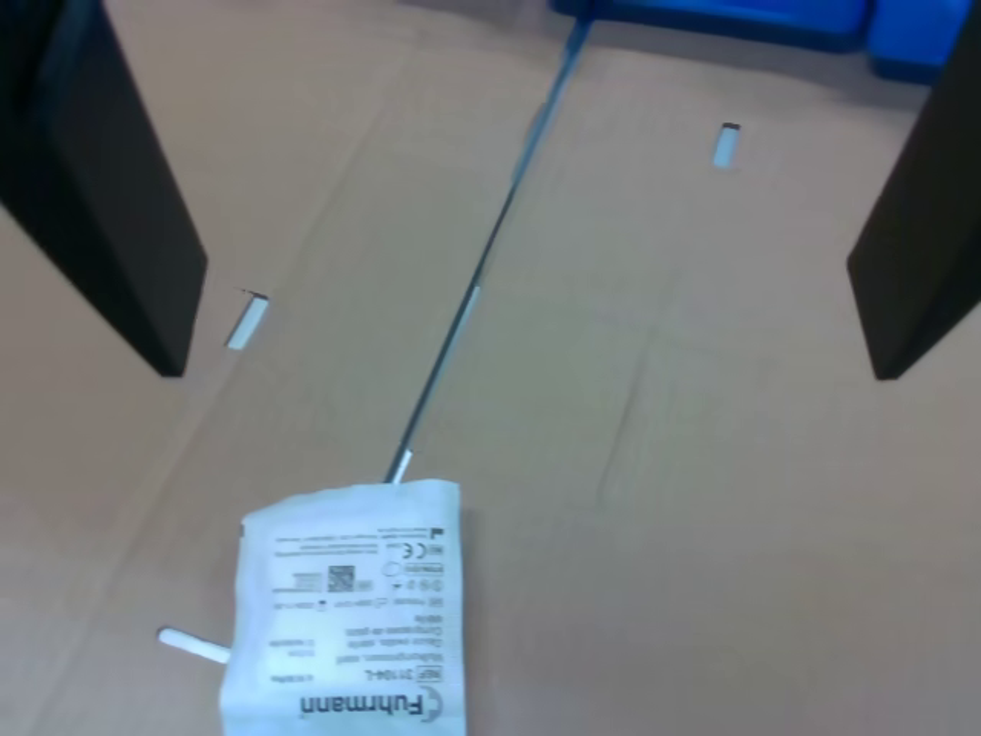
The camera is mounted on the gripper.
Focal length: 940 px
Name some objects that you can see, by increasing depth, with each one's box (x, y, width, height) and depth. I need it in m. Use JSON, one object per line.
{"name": "white gauze packet", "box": [221, 480, 245, 256], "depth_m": 0.290}
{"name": "blue plastic bin", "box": [869, 0, 103, 83], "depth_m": 0.413}

